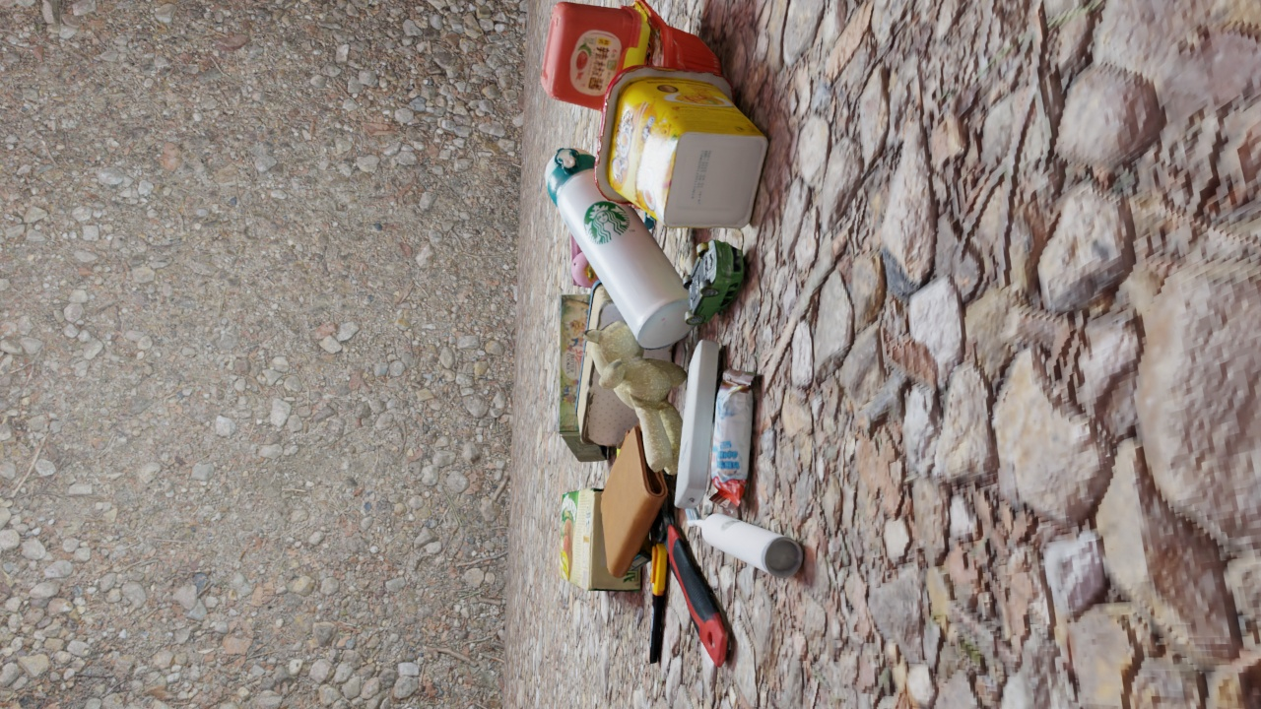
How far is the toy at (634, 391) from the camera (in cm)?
83.0
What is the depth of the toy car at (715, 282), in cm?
73.4
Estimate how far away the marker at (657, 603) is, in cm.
89.2
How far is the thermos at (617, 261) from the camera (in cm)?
86.0
